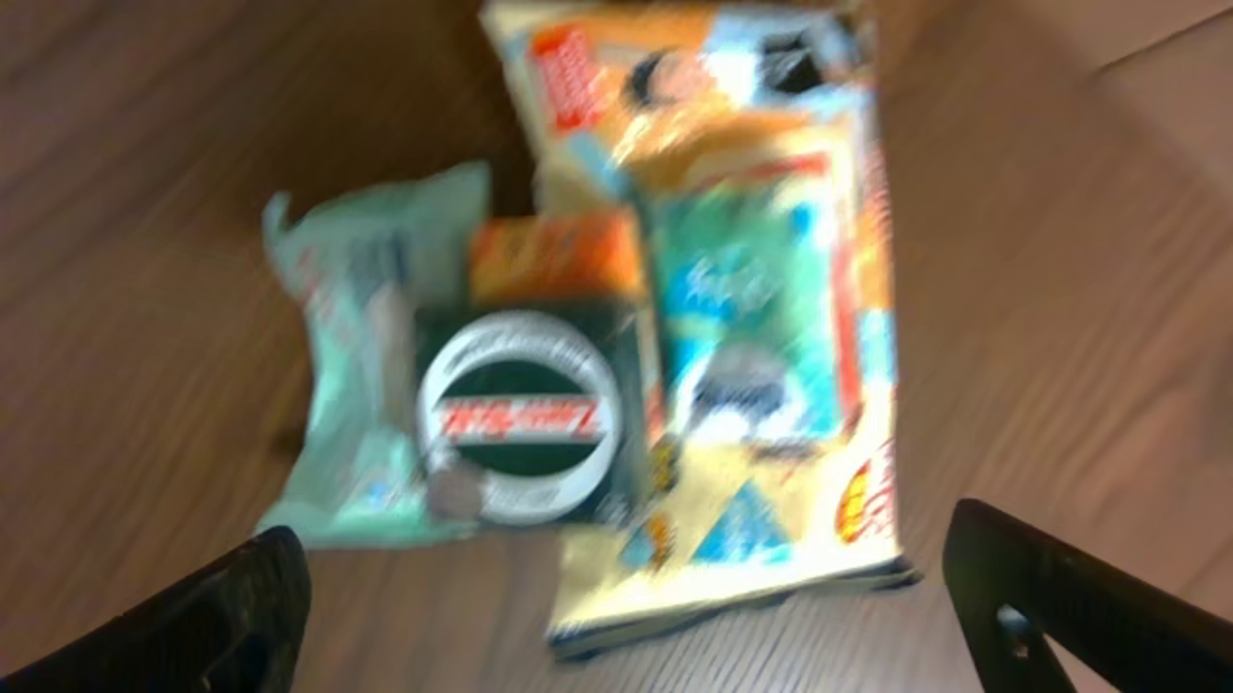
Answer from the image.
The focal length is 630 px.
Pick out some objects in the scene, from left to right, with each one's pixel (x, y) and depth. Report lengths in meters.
- light green plastic packet: [357, 264]; 0.184 m
- orange packet: [596, 253]; 0.180 m
- yellow snack bag: [742, 141]; 0.192 m
- teal snack packet: [750, 318]; 0.186 m

